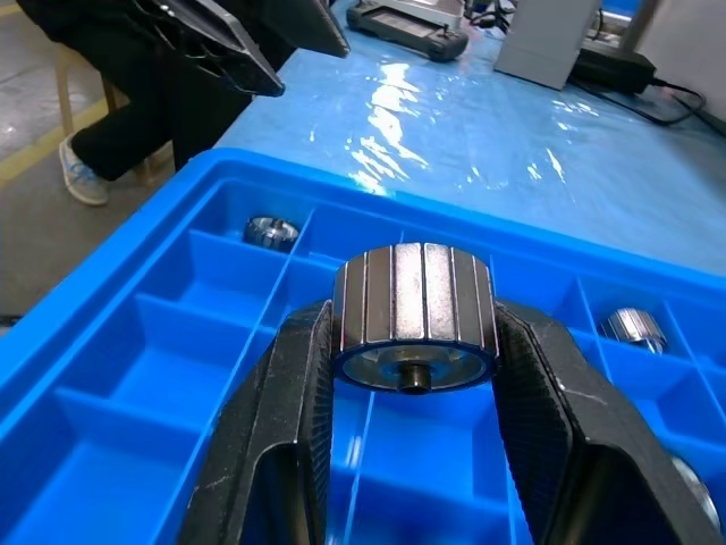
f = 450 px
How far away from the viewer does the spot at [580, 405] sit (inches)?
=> 2.4 in
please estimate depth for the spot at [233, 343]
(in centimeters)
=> 19.4 cm
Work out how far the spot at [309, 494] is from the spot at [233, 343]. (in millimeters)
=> 140 mm
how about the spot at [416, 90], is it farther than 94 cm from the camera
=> no
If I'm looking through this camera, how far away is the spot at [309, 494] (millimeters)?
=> 63 mm
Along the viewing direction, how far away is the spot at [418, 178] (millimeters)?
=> 414 mm
